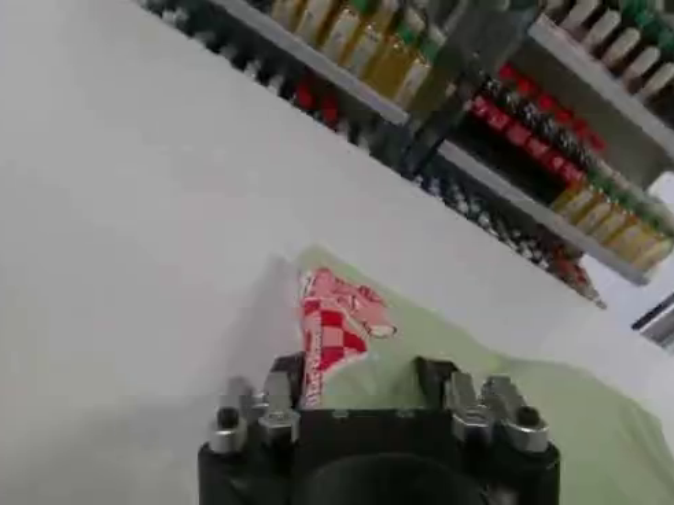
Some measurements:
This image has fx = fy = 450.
measured depth of point (8, 319)	161 millimeters.
point-to-point distance point (508, 111)–point (271, 24)	652 millimeters.
point (508, 111) distance from lens	1216 millimeters.
measured depth of point (468, 121)	1232 millimeters.
closer to viewer point (11, 379) vs point (475, 286)	Point (11, 379).
point (636, 255) distance to camera	1433 millimeters.
